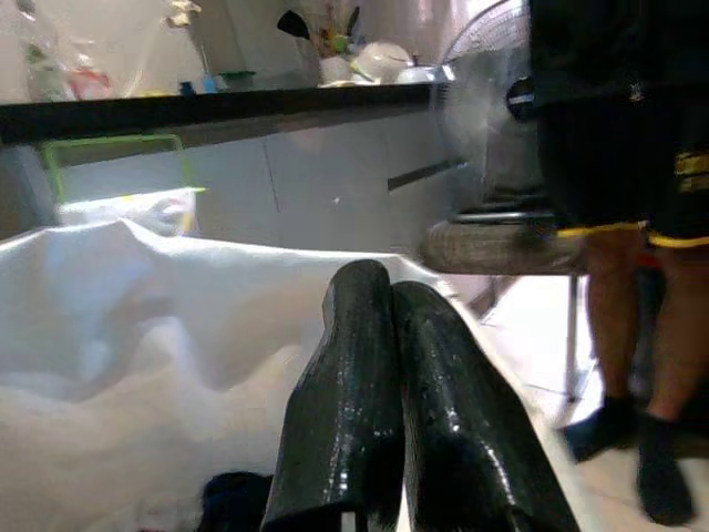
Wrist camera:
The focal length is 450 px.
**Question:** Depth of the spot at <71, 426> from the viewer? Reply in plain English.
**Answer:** It's roughly 31.1 cm from the lens.

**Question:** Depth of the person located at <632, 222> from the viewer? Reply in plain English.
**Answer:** It's roughly 76.9 cm from the lens.

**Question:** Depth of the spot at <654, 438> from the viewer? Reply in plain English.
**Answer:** It's roughly 88.2 cm from the lens.

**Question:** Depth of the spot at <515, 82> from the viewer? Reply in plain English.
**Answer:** It's roughly 98.6 cm from the lens.

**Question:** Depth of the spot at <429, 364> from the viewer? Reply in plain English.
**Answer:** It's roughly 6.6 cm from the lens.

